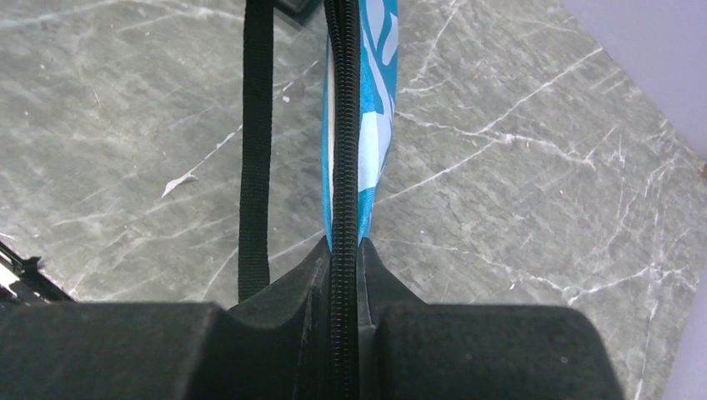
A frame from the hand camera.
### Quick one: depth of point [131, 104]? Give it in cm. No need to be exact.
About 33 centimeters

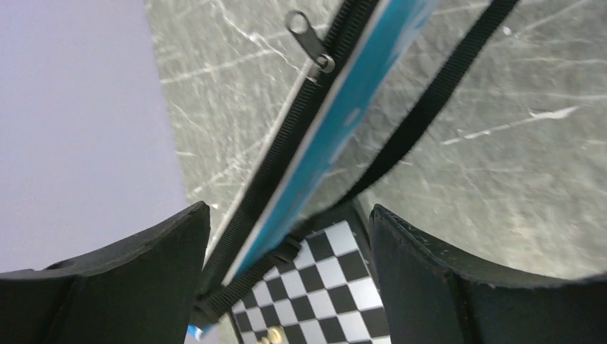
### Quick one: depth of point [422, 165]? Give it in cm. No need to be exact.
About 34 centimeters

